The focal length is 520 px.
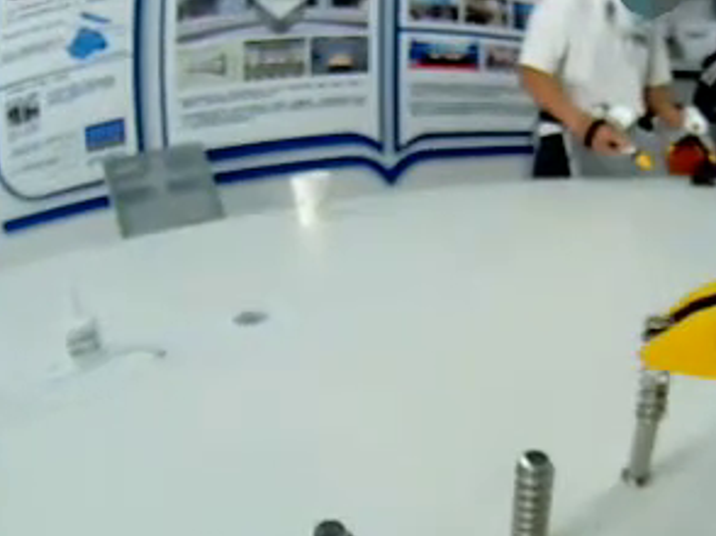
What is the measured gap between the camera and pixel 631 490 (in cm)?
21.8

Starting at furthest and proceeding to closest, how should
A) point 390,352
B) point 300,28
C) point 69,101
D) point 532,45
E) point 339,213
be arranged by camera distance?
point 300,28, point 69,101, point 532,45, point 339,213, point 390,352

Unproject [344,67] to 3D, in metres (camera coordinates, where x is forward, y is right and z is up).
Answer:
(2.181, -0.095, 0.886)

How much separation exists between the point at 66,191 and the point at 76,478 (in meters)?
1.993

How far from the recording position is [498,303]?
19.02 inches

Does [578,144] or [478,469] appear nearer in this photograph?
[478,469]

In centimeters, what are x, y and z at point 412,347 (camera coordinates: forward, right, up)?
(41.0, 4.4, -6.3)

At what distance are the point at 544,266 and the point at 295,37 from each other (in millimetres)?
1855

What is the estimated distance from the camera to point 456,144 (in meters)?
2.480

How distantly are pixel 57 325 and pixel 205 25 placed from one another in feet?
5.748

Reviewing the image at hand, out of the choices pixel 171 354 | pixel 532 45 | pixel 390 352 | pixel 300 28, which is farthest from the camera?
pixel 300 28

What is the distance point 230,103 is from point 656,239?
1819 millimetres

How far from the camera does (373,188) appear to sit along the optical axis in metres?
2.409

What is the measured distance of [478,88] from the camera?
242.8cm

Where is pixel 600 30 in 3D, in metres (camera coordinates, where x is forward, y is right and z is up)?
(1.271, 0.653, 0.715)

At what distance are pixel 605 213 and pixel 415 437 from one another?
0.746m

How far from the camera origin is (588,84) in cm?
132.0

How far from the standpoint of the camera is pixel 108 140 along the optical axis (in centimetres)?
191.8

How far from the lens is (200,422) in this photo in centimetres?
33.3

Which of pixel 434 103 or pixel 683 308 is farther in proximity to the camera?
pixel 434 103

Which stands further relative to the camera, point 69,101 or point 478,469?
point 69,101

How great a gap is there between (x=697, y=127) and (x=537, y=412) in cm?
143.5

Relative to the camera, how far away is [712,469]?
8.56 inches
